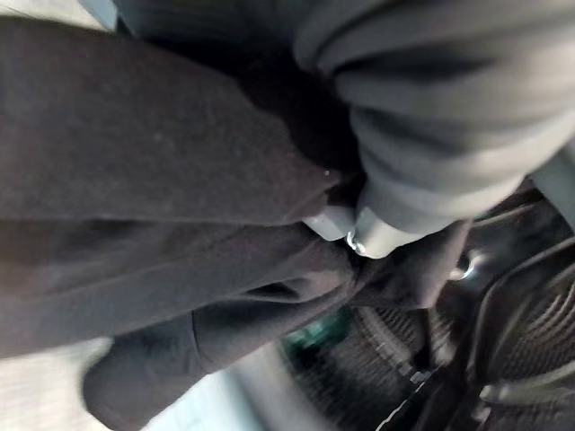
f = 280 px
I'd like to know how much farther the spot at pixel x=107, y=357 is than the spot at pixel x=168, y=119 from where the camera is. Report lengths in centimeters. Number only.
8
Please report the distance between the lens and the spot at pixel x=402, y=157. Report lengths in centimeters. Number only.
6
camera to the spot at pixel x=39, y=335 distance pls
Report lengths in centimeters. Number only.
9
Which has more distance from the camera: the spot at pixel x=366, y=60 or the spot at pixel x=117, y=395?
spot at pixel x=117, y=395
What's the distance to the spot at pixel x=209, y=188 from the camera position (centimeters)? Number only.
7
